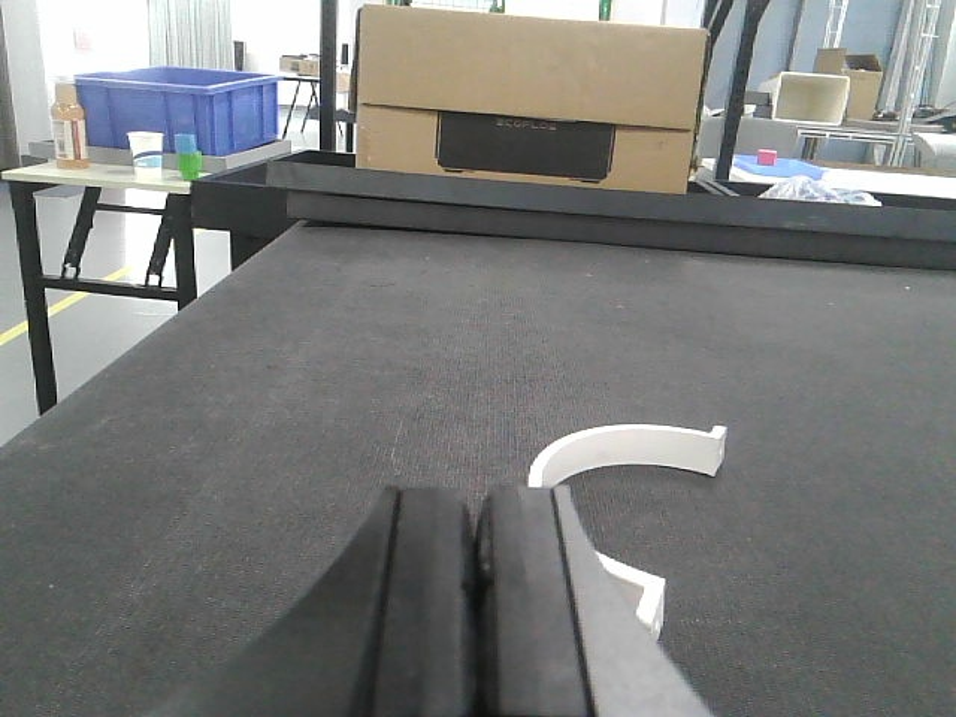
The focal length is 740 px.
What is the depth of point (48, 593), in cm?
32.1
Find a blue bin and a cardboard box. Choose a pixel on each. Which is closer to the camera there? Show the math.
Blue bin: pixel (172, 102), depth ≈ 149.5 cm
Cardboard box: pixel (531, 97), depth ≈ 97.1 cm
Comparison: 97.1 < 149.5
Closer to the camera: cardboard box
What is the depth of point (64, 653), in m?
0.290
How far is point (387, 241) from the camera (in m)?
0.956
